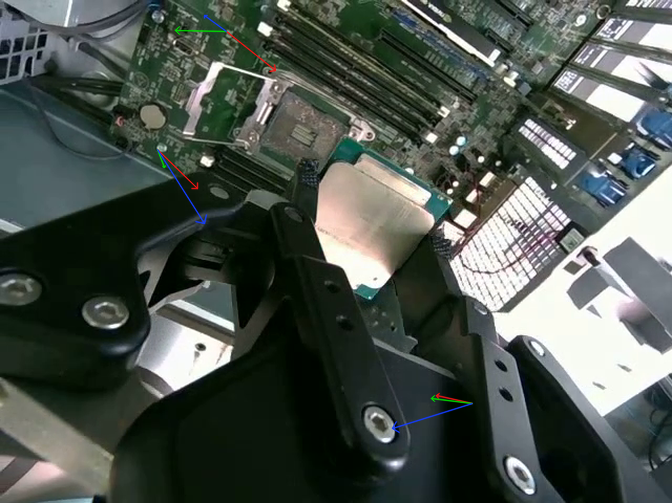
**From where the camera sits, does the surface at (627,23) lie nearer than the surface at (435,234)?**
No.

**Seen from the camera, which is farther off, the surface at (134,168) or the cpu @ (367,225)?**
surface at (134,168)

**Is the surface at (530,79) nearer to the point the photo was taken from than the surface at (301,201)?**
No.

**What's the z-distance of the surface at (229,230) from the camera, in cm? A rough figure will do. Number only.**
10

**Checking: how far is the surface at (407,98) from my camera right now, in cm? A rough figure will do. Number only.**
33

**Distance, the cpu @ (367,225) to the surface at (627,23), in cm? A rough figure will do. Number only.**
30

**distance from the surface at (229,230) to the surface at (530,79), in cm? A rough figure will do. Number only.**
31

